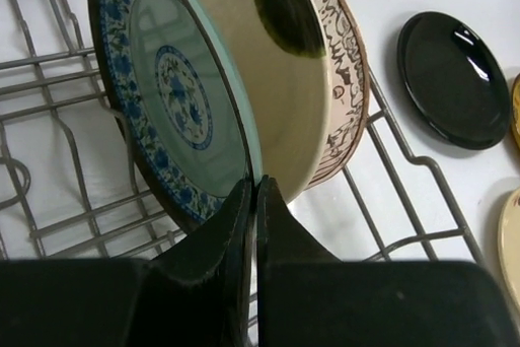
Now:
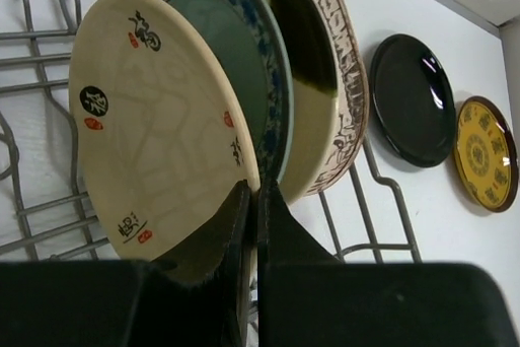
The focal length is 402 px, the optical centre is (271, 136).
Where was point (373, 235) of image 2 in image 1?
[419, 225]
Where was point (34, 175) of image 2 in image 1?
[46, 196]
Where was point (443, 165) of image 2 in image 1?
[502, 148]
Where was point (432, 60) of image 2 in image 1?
[466, 32]
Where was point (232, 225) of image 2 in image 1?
on the gripper
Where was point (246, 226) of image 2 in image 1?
on the gripper
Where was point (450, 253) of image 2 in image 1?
out of view
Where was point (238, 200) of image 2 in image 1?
on the gripper
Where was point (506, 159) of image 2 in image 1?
out of view
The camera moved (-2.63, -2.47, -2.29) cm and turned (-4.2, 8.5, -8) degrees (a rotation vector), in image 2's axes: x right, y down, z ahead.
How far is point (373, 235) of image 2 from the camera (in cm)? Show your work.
Same point in image 1: (419, 225)
Lens distortion: small
With the camera's turn undone = (419, 225) rotated by (4.2, -8.5, 8) degrees = (342, 206)
Parallax in x = 342 - 373 = -31 px
Pixels from centre = 342 - 271 = 71 px
Depth = (focal length · move right - pixels from centre · move ahead) / parallax = (402 · (-2.63) - 71 · (-2.29)) / (-31) = (-1057.26 - (-162.59)) / (-31) = -894.67 / (-31) = 28.9 cm
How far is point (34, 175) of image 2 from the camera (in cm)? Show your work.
Same point in image 1: (46, 196)
Lens distortion: small
With the camera's turn undone = (46, 196) rotated by (4.2, -8.5, 8) degrees = (-43, 132)
Parallax in x = -43 - 34 = -77 px
Pixels from centre = -43 - 271 = -314 px
Depth = (focal length · move right - pixels from centre · move ahead) / parallax = (402 · (-2.63) - (-314) · (-2.29)) / (-77) = (-1057.26 - 719.06) / (-77) = -1776.32 / (-77) = 23.1 cm
